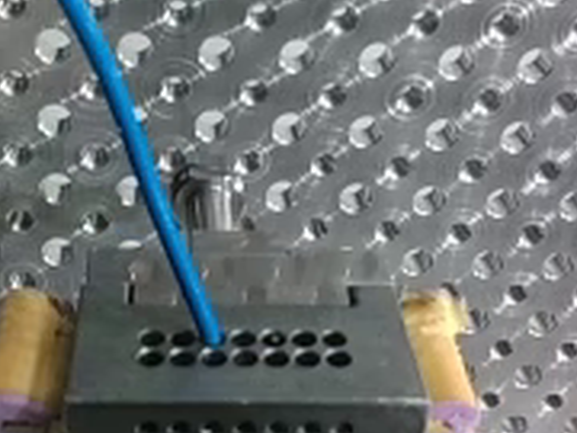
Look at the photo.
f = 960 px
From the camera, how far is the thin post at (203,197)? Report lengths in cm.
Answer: It's 24.5 centimetres away.
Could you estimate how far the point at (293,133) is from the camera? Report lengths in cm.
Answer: 25.0 centimetres from the camera.
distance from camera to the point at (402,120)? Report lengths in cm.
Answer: 25.1 centimetres or so.
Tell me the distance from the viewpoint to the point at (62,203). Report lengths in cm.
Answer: Roughly 25.3 centimetres.
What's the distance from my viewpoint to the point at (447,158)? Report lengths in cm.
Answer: It's 25.9 centimetres away.
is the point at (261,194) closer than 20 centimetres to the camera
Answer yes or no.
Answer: no
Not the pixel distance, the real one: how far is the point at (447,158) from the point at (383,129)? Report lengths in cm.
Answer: Around 2.0 centimetres.
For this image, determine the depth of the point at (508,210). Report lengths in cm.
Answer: Around 27.0 centimetres.
